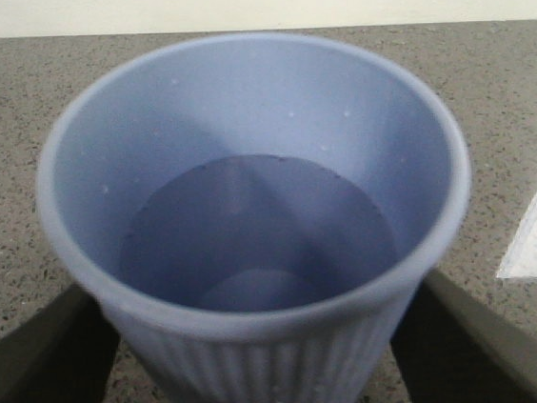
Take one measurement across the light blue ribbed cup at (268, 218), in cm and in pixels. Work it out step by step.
Real size ≈ 6.9 cm
Edge pixels: (41, 218), (461, 218)
Size in pixels = 461 − 41 = 420 px
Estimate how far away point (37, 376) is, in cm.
7.1
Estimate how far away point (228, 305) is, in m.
0.151
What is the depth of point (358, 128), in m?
0.118
